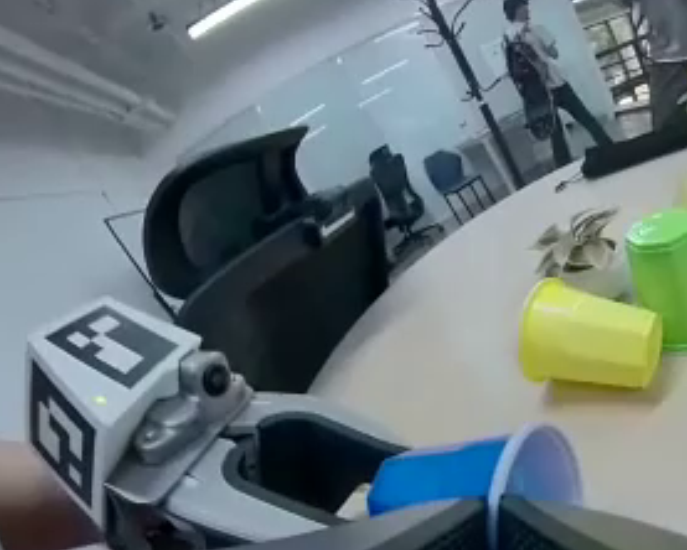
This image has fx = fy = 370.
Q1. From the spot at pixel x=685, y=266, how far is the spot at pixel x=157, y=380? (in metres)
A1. That's roughly 0.29 m.

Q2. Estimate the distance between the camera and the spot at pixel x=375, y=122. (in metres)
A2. Its depth is about 4.23 m.

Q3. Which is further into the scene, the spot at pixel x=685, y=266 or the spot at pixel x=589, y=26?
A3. Looks like the spot at pixel x=589, y=26.

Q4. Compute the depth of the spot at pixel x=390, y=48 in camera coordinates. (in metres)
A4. The camera is 4.08 m from the spot at pixel x=390, y=48.

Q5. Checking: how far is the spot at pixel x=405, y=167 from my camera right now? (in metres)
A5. 4.10 m from the camera.

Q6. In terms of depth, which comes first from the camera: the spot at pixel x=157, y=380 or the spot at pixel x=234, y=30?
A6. The nearer one is the spot at pixel x=157, y=380.

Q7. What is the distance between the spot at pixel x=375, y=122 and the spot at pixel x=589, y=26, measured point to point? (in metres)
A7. Somewhere around 3.16 m.

